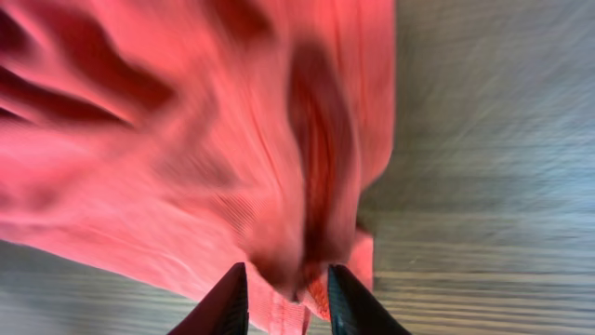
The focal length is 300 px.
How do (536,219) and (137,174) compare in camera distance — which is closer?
(536,219)

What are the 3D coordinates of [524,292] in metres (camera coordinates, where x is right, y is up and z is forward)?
(0.080, -0.044, 0.104)

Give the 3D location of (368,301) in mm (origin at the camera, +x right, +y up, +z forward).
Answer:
(17, -30, 67)

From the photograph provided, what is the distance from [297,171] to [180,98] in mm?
46

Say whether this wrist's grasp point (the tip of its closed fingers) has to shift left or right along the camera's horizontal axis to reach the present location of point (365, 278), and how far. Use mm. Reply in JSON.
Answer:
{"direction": "right", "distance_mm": 28}

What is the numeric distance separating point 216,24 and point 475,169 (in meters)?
0.09

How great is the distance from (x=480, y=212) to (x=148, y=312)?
0.19 metres

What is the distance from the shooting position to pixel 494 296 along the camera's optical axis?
0.11m

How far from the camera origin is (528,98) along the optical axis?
0.07 m

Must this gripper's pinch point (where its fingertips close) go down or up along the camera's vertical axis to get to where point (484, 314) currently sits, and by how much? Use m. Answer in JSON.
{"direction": "down", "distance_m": 0.021}

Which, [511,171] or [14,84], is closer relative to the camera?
[511,171]

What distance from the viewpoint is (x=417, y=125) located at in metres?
0.09

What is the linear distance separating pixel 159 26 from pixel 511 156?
108 mm

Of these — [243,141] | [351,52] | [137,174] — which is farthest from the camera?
[137,174]

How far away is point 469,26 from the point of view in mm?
71

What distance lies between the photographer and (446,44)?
7.4 cm

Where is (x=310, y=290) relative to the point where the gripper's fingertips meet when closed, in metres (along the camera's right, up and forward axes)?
(0.006, -0.016, 0.028)

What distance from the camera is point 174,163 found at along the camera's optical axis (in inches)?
4.46

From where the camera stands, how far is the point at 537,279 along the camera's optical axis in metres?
0.10

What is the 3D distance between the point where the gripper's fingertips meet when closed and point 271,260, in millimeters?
30

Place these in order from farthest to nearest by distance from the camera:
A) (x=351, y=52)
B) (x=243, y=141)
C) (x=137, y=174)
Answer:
(x=137, y=174), (x=243, y=141), (x=351, y=52)

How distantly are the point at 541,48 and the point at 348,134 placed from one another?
0.164 feet

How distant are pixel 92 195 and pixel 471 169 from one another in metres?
0.15

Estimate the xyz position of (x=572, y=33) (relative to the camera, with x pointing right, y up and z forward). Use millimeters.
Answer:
(62, 30, 67)

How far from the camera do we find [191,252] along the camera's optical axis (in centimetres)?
13.7

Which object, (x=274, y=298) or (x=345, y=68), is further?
(x=274, y=298)

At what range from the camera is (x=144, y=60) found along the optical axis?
96 millimetres
